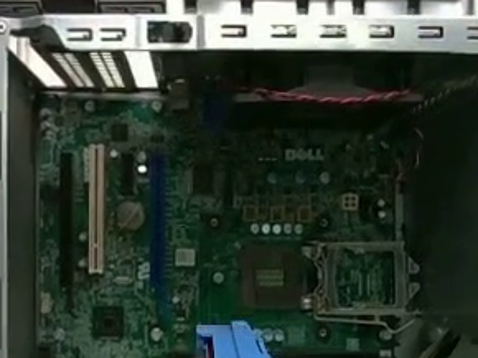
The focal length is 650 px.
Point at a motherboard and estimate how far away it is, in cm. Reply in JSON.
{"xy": [210, 210], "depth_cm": 44.7}
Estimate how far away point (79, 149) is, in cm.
44.3
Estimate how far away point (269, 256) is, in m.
0.45
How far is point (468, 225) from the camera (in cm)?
34.8
